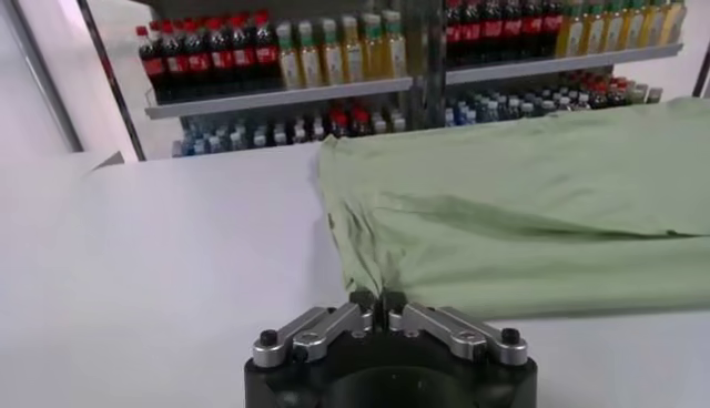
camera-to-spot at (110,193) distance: 40.7 centimetres
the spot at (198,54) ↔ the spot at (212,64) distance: 5.0 centimetres
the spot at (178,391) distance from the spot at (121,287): 11.5 centimetres
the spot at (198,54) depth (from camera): 116.5 centimetres
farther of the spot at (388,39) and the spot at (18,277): the spot at (388,39)
